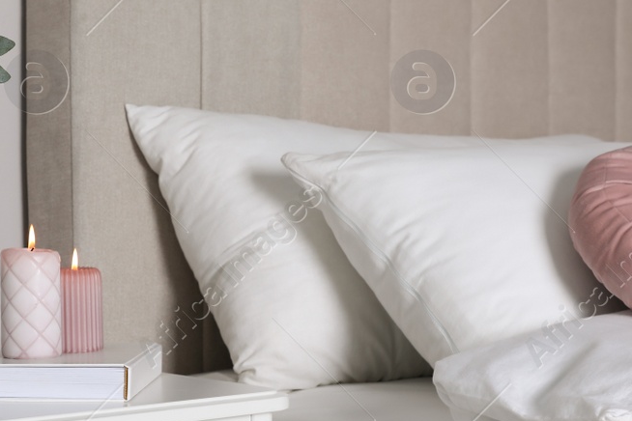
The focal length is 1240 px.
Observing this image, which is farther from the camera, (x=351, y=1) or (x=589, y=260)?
(x=351, y=1)

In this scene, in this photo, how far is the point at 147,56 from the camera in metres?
1.64

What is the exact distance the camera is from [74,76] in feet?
5.15

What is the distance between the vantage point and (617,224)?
4.35 feet

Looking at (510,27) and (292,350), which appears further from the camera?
(510,27)

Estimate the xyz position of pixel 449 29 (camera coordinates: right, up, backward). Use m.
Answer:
(0.21, 0.28, -1.98)

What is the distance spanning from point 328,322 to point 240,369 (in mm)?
124

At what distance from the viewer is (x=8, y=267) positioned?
3.97 ft

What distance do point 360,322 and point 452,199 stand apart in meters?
0.21

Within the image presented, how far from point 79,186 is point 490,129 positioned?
758 mm

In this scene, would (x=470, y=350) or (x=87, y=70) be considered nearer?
(x=470, y=350)

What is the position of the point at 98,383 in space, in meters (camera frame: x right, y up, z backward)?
(-0.20, -0.16, -1.14)

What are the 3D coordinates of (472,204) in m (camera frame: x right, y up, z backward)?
(0.18, 0.01, -1.45)

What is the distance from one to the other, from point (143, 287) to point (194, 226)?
120 mm

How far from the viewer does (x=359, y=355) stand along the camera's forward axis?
5.15 ft

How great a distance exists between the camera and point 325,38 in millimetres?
1830

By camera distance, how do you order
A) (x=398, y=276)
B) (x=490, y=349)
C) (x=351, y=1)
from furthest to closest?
(x=351, y=1) → (x=398, y=276) → (x=490, y=349)

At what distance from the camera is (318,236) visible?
5.18ft

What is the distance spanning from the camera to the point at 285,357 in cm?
152

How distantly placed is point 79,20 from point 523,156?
58 centimetres

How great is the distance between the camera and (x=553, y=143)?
1680 millimetres

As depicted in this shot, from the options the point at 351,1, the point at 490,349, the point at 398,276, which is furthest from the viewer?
the point at 351,1

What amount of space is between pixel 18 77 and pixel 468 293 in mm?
653
